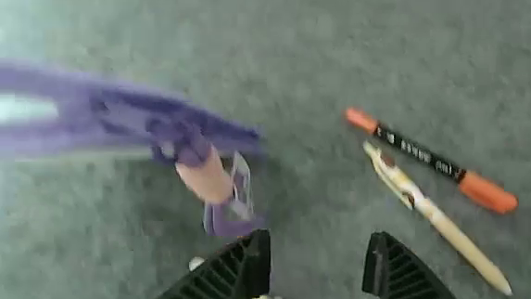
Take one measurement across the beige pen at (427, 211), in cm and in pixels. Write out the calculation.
Real size ~ 14.4 cm
Edge pixels: (363, 147), (511, 296)
Size in pixels = sqrt((511 - 363)**2 + (296 - 147)**2) = 210 px
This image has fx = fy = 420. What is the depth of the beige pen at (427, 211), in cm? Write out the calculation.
Depth = focal length * real size / size in pixels = 420 * 14.4 / 210 = 28.8 cm
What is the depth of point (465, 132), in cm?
32.8
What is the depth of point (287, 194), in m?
0.309
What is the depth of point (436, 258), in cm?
29.4
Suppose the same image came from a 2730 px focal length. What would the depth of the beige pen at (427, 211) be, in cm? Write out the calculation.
Depth = focal length * real size / size in pixels = 2730 * 14.4 / 210 = 187.2 cm
